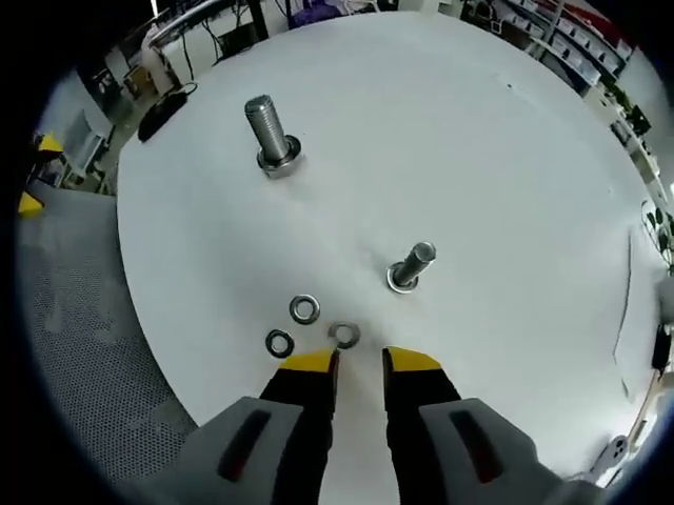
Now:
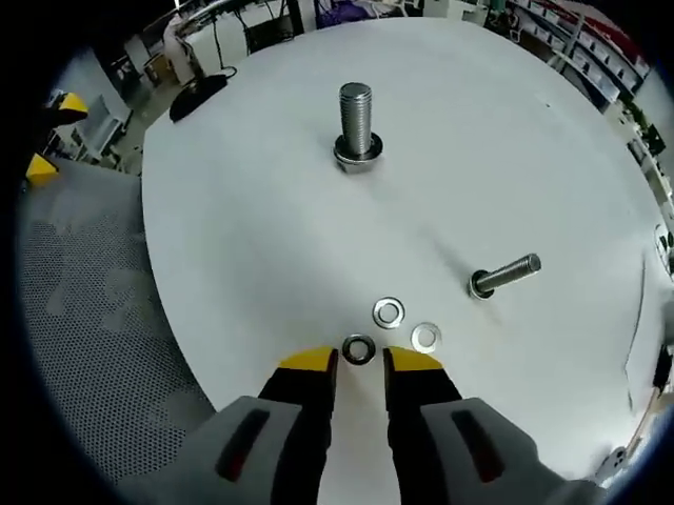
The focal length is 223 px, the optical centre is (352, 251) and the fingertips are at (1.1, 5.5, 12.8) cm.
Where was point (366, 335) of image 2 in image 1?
[285, 330]
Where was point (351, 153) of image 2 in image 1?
[271, 159]
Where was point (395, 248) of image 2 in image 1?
[311, 247]
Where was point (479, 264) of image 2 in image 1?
[399, 257]
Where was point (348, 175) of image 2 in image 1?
[271, 180]
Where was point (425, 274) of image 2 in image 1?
[341, 269]
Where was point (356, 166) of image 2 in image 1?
[277, 172]
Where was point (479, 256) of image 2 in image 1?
[402, 247]
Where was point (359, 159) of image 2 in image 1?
[280, 164]
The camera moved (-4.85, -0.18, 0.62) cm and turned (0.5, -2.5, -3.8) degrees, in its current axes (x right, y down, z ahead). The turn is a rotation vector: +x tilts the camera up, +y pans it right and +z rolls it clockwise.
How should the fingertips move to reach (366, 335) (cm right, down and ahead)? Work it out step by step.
In image 1: (285, 330)
Lens distortion: too large to triangulate
Depth ≈ 12.6 cm
Right of the camera ≈ 0.9 cm
Down from the camera ≈ 5.0 cm
Offset = (right, down, depth) - fingertips = (0.9, 5.0, 12.6) - (1.1, 5.5, 12.8) = (-0.2, -0.5, -0.2) cm
If I closed now, would that point be between the fingertips? yes
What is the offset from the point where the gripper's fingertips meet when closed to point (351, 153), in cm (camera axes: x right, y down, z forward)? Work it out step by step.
In image 1: (271, 159)
Lens distortion: too large to triangulate
Depth ≈ 14.7 cm
Right of the camera ≈ -0.1 cm
Down from the camera ≈ -7.0 cm
Offset = (right, down, depth) - fingertips = (-0.1, -7.0, 14.7) - (1.1, 5.5, 12.8) = (-1.2, -12.5, 1.9) cm
If I closed now, would that point be between the fingertips? no
